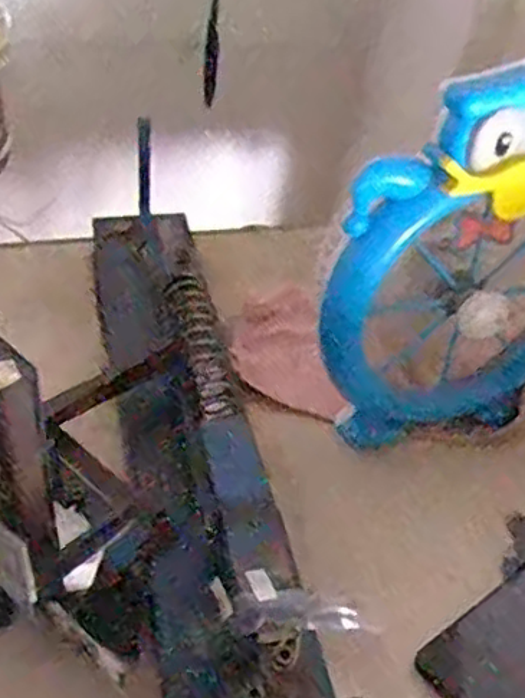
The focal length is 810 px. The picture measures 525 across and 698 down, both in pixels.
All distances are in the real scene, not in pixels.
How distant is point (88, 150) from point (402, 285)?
0.713 metres

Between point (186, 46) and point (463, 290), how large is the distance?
0.730m

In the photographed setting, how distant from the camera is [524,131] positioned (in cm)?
56.0

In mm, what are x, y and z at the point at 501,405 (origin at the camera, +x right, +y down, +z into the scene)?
(210, 51, 731)

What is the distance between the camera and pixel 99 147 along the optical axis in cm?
126.2

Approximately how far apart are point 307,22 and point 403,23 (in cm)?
16.2

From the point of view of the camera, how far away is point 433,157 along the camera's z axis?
57.8 cm

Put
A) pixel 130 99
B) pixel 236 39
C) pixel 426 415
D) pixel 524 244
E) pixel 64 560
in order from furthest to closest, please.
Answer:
pixel 130 99, pixel 236 39, pixel 426 415, pixel 524 244, pixel 64 560

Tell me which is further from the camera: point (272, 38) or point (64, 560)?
point (272, 38)

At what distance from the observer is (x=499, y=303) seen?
62.6 cm

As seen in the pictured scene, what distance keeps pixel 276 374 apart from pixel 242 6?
1.754 feet

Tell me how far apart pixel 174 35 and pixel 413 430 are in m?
0.712

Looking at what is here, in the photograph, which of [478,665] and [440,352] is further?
[440,352]

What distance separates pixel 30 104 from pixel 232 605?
85.4cm

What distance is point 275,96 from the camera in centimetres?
122.2

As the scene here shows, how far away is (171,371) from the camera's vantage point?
63.2cm

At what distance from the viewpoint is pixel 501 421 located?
73.0cm

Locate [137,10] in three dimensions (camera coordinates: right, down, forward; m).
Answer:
(-0.160, -0.427, 1.045)

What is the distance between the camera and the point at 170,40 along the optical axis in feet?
3.817

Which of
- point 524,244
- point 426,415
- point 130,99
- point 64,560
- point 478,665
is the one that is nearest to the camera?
point 64,560

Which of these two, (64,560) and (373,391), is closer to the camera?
(64,560)

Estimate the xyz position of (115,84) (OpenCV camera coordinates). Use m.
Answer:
(-0.207, -0.371, 1.150)

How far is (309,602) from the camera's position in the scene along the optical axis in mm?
400
